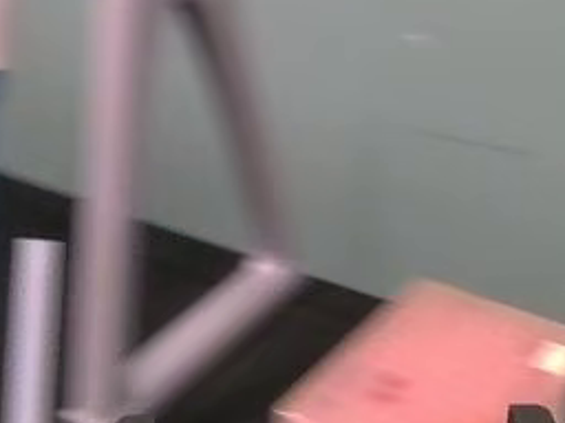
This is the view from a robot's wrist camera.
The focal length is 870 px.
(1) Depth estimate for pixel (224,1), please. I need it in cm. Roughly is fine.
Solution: 39 centimetres
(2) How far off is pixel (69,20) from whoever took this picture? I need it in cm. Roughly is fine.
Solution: 94 centimetres
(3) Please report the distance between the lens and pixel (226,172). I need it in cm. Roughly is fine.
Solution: 89 centimetres
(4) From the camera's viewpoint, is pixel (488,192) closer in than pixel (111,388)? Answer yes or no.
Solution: No
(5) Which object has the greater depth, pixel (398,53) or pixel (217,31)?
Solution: Pixel (398,53)
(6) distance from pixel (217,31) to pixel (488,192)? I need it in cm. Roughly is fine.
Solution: 41 centimetres
